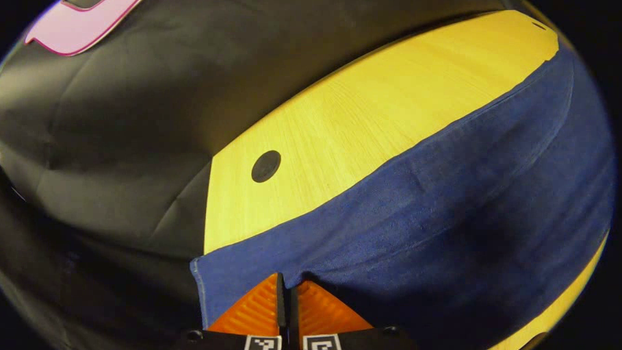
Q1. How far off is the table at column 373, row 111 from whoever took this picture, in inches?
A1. 11.2 inches

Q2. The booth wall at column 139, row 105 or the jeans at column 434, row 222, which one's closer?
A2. the jeans

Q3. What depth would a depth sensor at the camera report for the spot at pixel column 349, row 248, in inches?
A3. 7.0 inches

